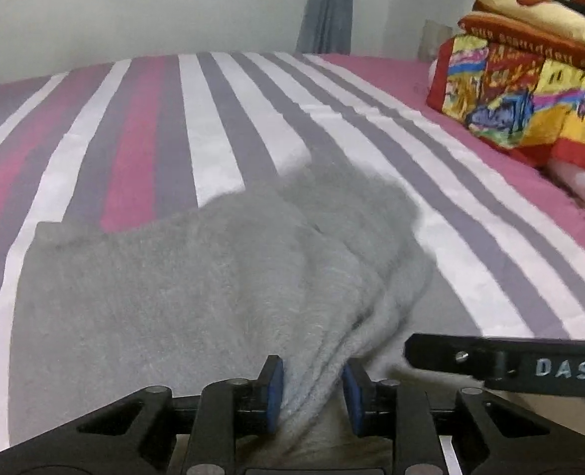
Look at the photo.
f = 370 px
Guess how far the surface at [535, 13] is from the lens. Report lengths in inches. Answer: Approximately 22.8 in
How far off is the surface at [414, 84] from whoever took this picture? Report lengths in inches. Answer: Approximately 40.4 in
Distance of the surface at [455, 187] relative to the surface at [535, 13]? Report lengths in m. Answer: Approximately 0.543 m
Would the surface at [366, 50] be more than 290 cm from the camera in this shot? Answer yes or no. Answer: No
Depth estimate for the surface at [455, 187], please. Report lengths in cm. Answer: Approximately 49.0 cm
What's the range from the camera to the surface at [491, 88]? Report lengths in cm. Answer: Approximately 72.5 cm
